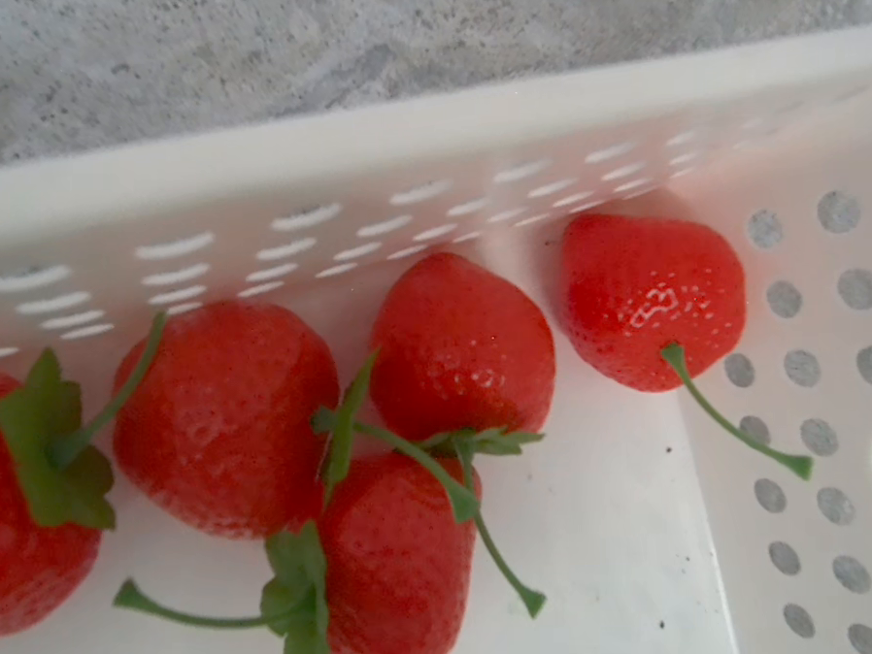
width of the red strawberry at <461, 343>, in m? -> Approx. 0.035 meters.
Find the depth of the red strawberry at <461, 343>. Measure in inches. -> Approx. 4.8 inches.
